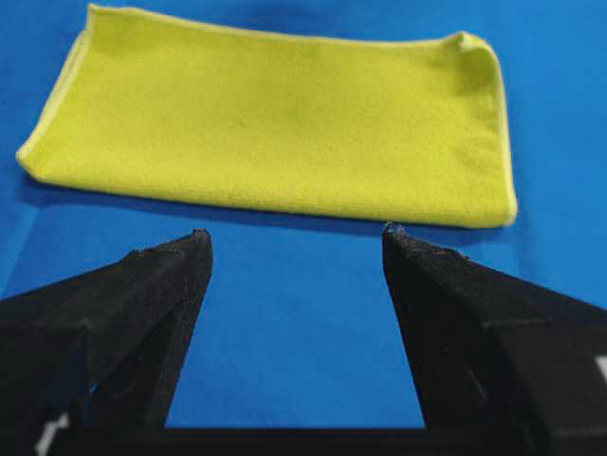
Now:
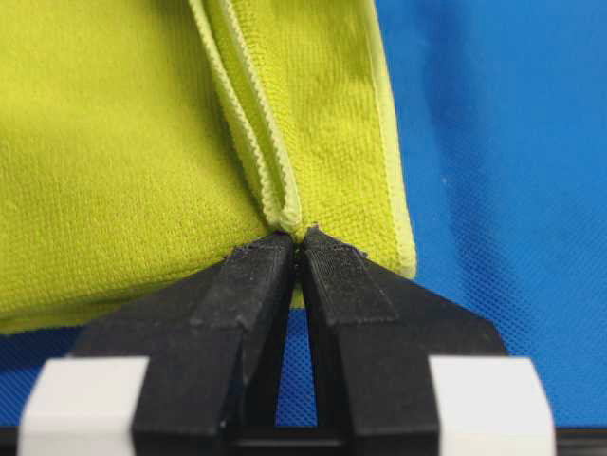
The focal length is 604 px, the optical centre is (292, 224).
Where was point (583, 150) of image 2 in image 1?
[562, 223]
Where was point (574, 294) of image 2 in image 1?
[554, 275]
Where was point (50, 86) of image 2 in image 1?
[328, 160]
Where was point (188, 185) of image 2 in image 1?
[391, 198]
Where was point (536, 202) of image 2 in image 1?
[539, 239]
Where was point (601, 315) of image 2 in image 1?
[566, 285]
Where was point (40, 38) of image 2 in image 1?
[323, 143]
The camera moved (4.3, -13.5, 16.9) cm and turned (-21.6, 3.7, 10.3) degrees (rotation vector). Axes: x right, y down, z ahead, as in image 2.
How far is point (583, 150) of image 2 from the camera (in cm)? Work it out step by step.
Match in image 1: (562, 223)
Lens distortion: small
Without the rotation = (562, 223) rotated by (21.6, -3.7, -10.3) degrees = (512, -62)
Disparity in y = -62 - 150 = -212 px
Pixels from centre = -62 - 224 = -286 px
Depth = (focal length * move down - pixels from centre * move ahead) / disparity = (604 * (-13.5) - (-286) * 16.9) / (-212) = (-8154 - (-4833.4)) / (-212) = -3320.6 / (-212) = 15.7 cm
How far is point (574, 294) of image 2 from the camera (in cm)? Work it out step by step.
Match in image 1: (554, 275)
Lens distortion: small
Without the rotation = (554, 275) rotated by (21.6, -3.7, -10.3) degrees = (506, -2)
Disparity in y = -2 - 294 = -296 px
Pixels from centre = -2 - 224 = -226 px
Depth = (focal length * move down - pixels from centre * move ahead) / disparity = (604 * (-13.5) - (-226) * 16.9) / (-296) = (-8154 - (-3819.4)) / (-296) = -4334.6 / (-296) = 14.6 cm
